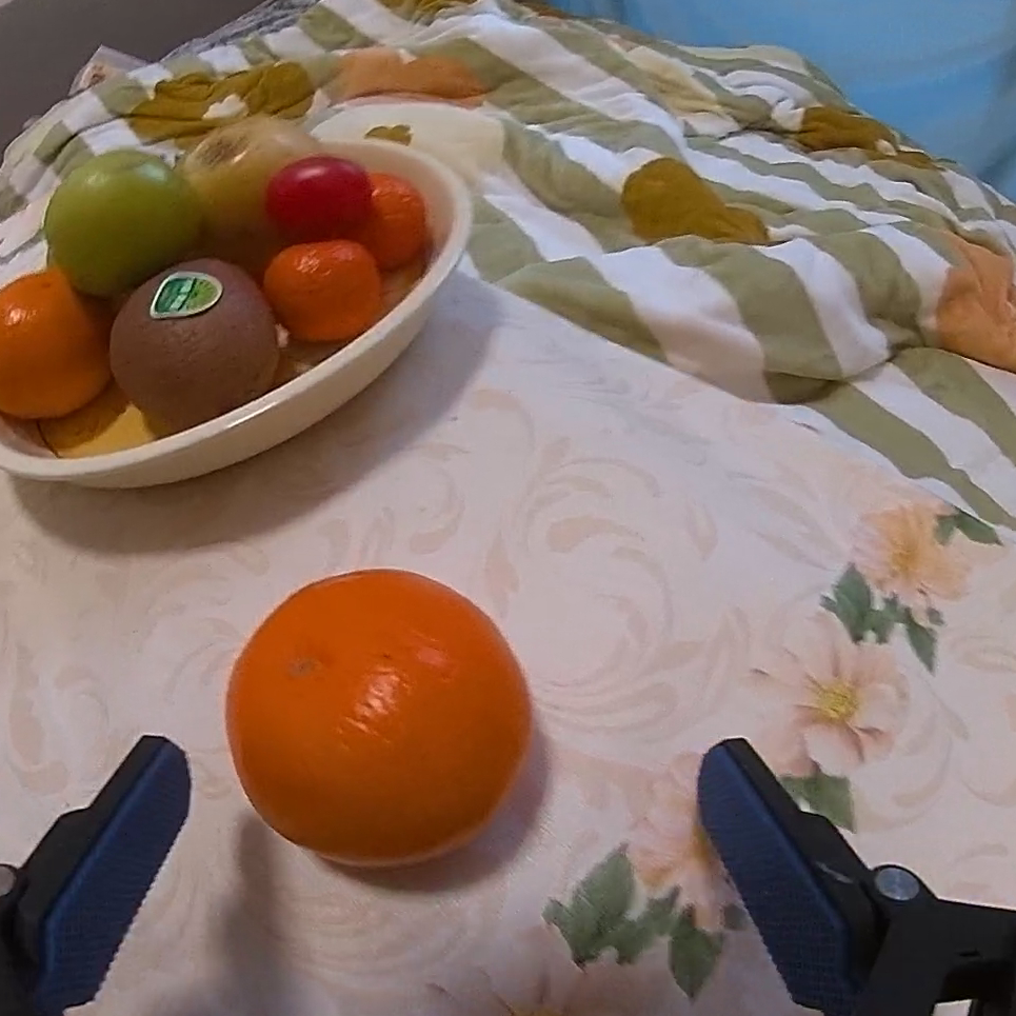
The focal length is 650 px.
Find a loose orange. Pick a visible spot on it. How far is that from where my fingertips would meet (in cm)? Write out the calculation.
Where the fingertips would meet: at (446, 746), depth ≈ 12.9 cm
Loose orange: at (380, 717), depth ≈ 10.1 cm
Ahead = object depth - fingertip depth = 10.1 - 12.9 = -2.8 cm
Right of the fingertips ≈ -1.1 cm
Down from the fingertips ≈ -1.3 cm
Distance = sqrt(ahead^2 + right^2 + down^2) = sqrt((-2.8)^2 + (-1.1)^2 + (-1.3)^2) = 3.3 cm
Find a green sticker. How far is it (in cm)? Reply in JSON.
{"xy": [186, 298], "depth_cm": 16.2}
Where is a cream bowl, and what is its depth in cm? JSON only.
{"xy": [227, 458], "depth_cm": 17.1}
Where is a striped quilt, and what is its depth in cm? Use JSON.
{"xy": [756, 289], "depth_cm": 38.4}
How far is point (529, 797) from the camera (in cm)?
13.2
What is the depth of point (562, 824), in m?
0.128
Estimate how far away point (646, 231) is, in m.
0.517
